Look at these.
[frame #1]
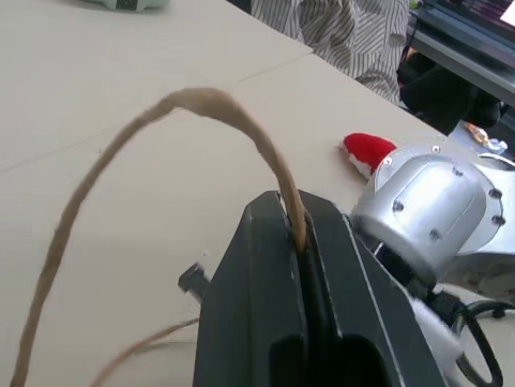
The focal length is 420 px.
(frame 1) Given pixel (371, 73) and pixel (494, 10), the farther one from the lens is pixel (494, 10).
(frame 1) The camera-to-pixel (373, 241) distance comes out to 0.20m.
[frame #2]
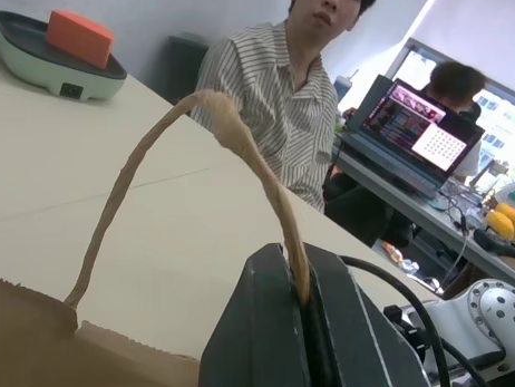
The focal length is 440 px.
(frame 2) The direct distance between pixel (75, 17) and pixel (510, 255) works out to 1.21m.
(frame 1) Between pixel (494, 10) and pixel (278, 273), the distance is 1.51m.
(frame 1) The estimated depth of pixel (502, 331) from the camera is 0.35m.
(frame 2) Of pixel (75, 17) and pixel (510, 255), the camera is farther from pixel (510, 255).
